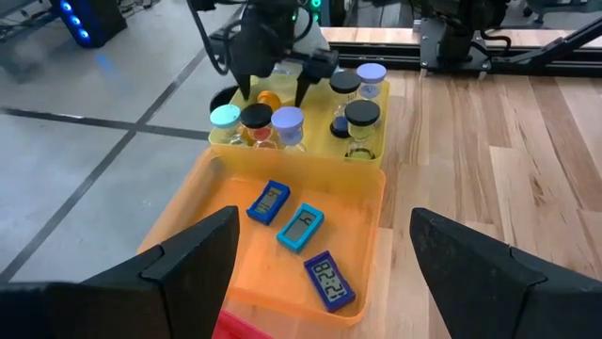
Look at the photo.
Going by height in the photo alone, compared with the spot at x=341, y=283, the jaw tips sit higher.
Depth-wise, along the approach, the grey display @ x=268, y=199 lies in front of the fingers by 29.7 centimetres.
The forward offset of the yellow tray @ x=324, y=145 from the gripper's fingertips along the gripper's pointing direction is 39.8 centimetres.
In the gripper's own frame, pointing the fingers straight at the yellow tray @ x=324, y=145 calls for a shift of 2.5 centimetres right and 7.6 centimetres down.
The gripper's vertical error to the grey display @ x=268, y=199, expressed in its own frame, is 12.8 centimetres down.
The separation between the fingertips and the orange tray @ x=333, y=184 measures 32.1 centimetres.
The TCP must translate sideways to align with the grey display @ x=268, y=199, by 6.0 centimetres left.
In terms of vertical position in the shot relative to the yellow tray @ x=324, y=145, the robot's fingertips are further down.
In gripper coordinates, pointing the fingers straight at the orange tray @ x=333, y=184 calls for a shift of 3.2 centimetres right and 10.6 centimetres down.
